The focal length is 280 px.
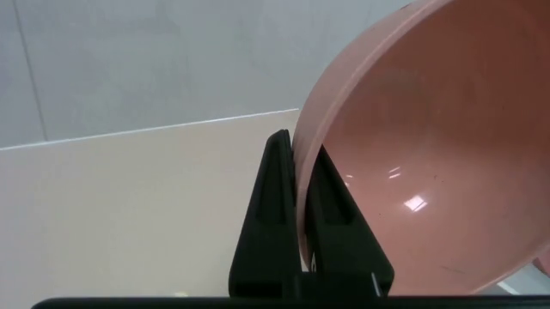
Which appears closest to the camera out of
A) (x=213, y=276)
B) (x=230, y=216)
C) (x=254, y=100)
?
(x=213, y=276)

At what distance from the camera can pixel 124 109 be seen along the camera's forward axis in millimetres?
544

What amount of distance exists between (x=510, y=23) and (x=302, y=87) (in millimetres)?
748

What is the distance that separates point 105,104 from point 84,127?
5.7cm

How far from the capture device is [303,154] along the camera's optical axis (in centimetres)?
9.1

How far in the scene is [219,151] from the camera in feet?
1.991

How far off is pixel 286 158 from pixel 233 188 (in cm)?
43.3

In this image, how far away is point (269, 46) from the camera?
0.679 meters

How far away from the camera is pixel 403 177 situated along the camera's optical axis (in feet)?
0.516

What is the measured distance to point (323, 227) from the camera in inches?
2.96

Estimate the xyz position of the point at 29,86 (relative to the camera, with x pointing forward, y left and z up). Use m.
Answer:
(0.433, 0.375, 0.113)

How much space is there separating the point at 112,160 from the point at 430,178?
1.663ft

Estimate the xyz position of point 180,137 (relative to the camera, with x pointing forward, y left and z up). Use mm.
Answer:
(612, 200, 47)

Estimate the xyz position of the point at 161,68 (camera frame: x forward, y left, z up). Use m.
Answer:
(0.544, 0.217, 0.176)

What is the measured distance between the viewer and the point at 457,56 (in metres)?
0.126

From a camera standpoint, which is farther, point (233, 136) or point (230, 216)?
point (233, 136)

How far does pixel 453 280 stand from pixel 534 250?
1.59 inches

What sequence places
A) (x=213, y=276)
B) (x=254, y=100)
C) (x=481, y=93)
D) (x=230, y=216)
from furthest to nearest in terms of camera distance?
(x=254, y=100) > (x=230, y=216) > (x=213, y=276) > (x=481, y=93)

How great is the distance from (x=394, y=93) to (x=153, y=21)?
19.25 inches

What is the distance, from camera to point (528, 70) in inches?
4.83

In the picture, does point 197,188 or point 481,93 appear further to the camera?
point 197,188

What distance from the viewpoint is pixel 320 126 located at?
85mm

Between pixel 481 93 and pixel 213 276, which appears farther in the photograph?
pixel 213 276
